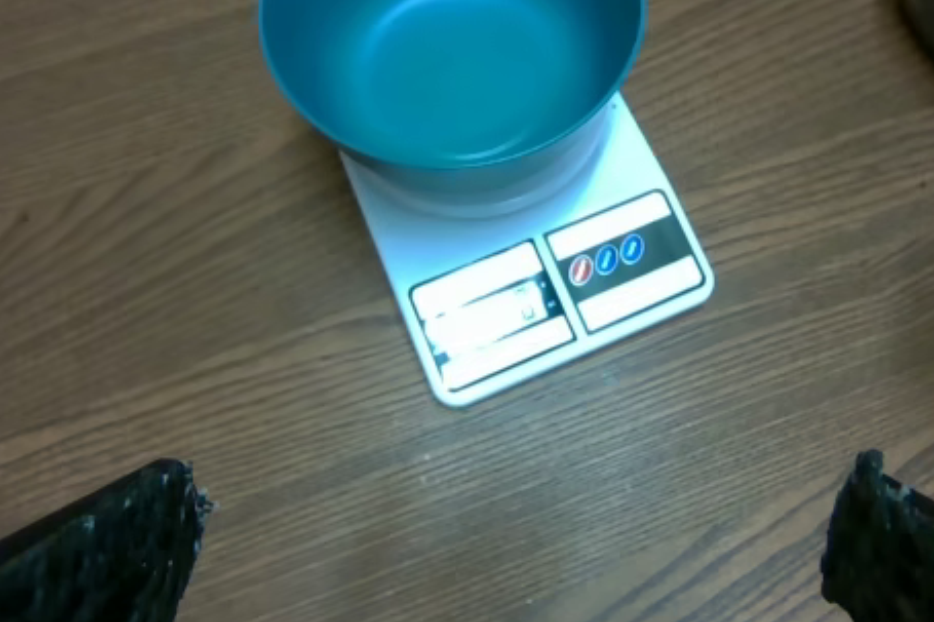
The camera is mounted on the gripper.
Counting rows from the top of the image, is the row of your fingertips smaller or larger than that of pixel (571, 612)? The row number is smaller for the fingertips.
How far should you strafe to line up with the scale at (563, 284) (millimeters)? 20 mm right.
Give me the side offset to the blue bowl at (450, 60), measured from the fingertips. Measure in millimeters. Something like 38 mm left.
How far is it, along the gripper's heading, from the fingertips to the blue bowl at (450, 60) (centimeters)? That'd be 28.7 cm.
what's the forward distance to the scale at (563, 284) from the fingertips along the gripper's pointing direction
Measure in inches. 8.8 in from the fingertips.
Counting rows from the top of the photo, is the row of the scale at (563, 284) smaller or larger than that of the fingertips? The row number is smaller for the scale at (563, 284).
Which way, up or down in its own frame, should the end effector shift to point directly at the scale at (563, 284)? It's down in the gripper's frame.
